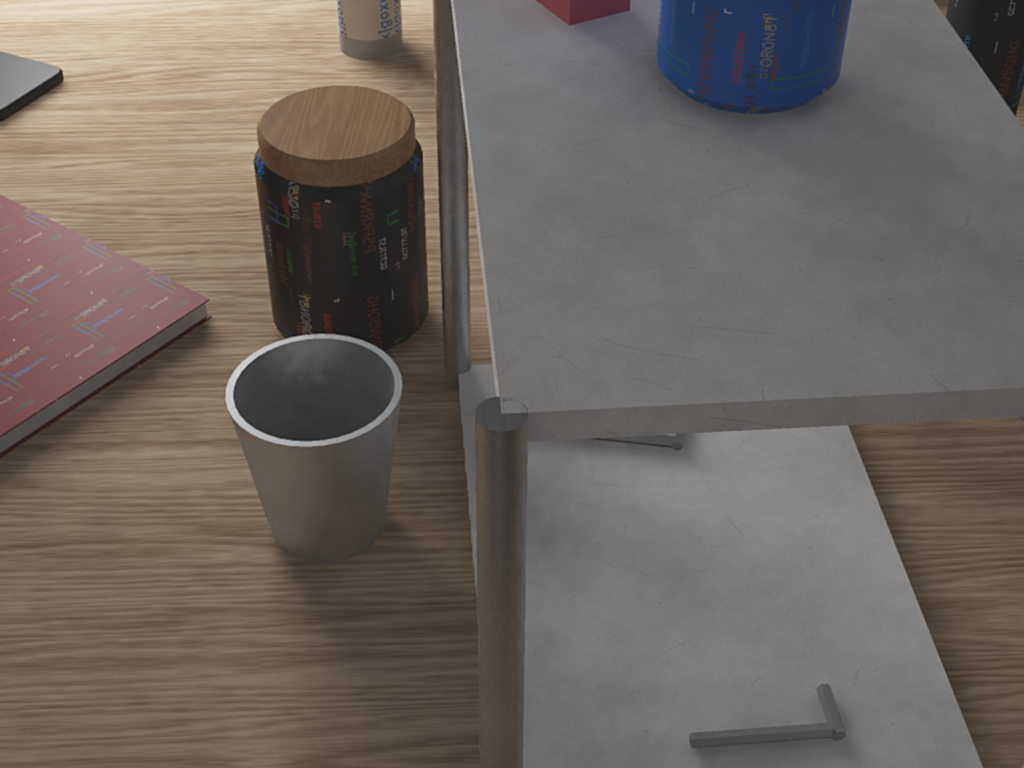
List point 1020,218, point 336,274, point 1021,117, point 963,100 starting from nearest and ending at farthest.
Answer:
1. point 1020,218
2. point 963,100
3. point 336,274
4. point 1021,117

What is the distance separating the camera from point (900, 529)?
65.9cm

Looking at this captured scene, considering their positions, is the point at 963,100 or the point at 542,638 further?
the point at 542,638

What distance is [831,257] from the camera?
1.396 feet

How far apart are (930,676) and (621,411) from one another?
27.3 centimetres

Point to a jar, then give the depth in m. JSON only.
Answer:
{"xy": [343, 215], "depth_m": 0.691}

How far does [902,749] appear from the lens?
21.81 inches

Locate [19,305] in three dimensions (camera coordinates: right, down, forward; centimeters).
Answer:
(-26.0, -4.1, 76.7)

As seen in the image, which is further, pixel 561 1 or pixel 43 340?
pixel 43 340

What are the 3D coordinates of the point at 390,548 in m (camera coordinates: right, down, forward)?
(-0.054, 0.074, 0.648)

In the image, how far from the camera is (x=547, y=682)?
1.897 ft

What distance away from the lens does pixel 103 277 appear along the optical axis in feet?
2.581

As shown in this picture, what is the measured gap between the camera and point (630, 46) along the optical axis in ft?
1.736

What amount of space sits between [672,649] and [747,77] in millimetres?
239

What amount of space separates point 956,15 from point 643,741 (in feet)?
1.650

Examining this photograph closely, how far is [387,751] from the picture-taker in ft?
1.852

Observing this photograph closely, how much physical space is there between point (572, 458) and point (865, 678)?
0.172m

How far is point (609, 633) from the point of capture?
0.598 m
